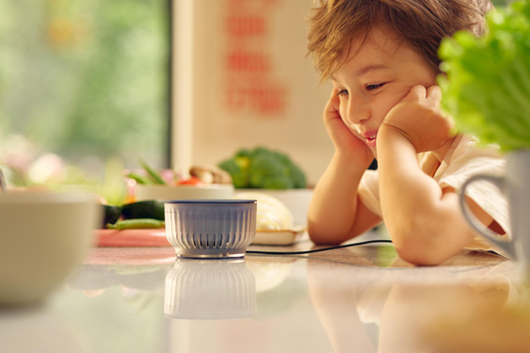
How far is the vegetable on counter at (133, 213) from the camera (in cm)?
110.9
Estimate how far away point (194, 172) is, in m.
1.369
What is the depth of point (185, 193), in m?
1.162
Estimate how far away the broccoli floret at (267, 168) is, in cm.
147.3
